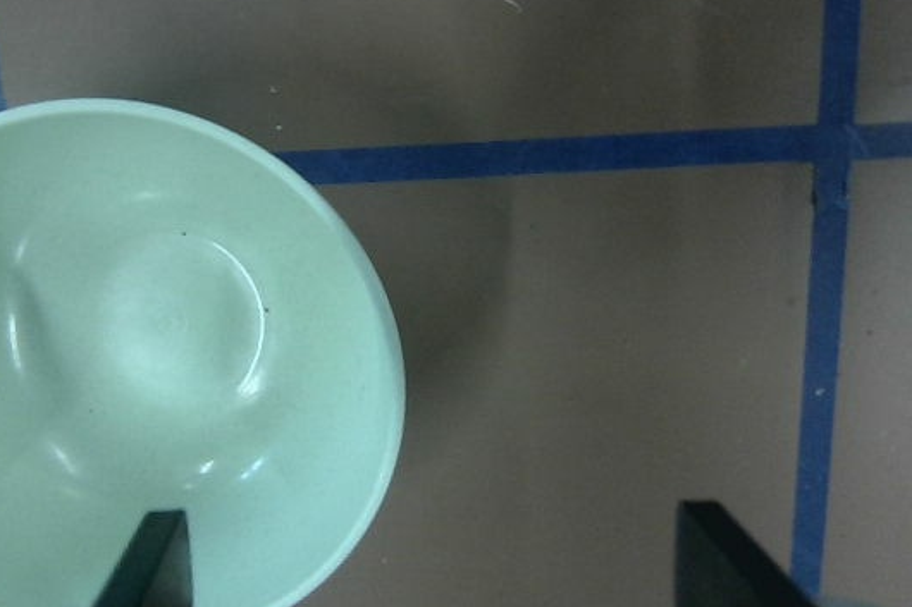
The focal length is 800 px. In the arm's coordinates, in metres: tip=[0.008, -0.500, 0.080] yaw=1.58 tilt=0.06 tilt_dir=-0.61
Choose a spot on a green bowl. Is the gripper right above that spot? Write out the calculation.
Green bowl: at (98, 317)
Going straight down, the gripper lands at: (419, 394)
Gap right in the image ≈ -0.092 m
Gap up in the image ≈ 0.026 m
Image right, in the arm's axes = (cos(yaw), sin(yaw)) = (cos(1.58), sin(1.58)) = (-0.009, 1.000)
Image up, in the arm's axes = (-sin(yaw), cos(yaw)) = (-1.000, -0.009)
Move = gap right × image right + gap up × image up = -0.092 × (-0.009, 1.000) + 0.026 × (-1.000, -0.009) = (-0.025, -0.092) m
Target = tip + move = (0.008, -0.500) + (-0.025, -0.092) = (-0.017, -0.592) m
Length of the move = √((-0.025)² + (-0.092)²) = 0.095 m
Lined up (within 0.02 m)? 0.095 ≥ 0.02, so no
